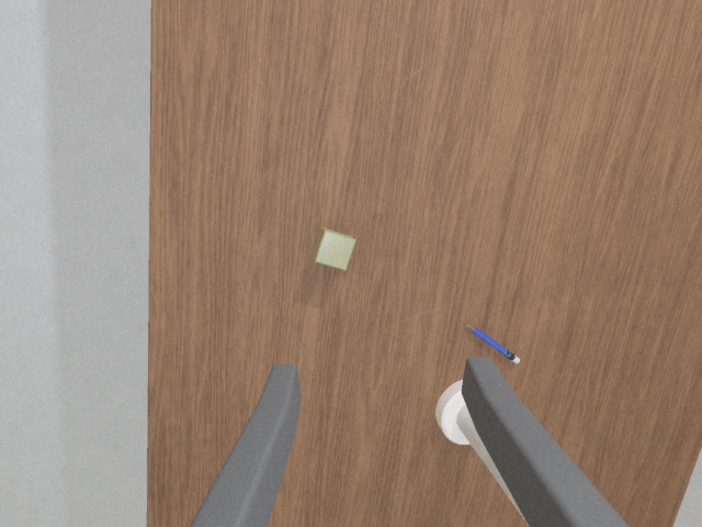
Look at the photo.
From the lens, the pencil seen at (494, 344) is about 44.3 centimeters away.
Along the camera's viewing axis, the cube seen at (333, 248) is 34.5 centimeters out.
Seen from the camera, the surface at (100, 455) lies at a depth of 118.3 centimeters.
Of the surface at (471, 131) and the surface at (91, 422), the one sitting further away is the surface at (91, 422).
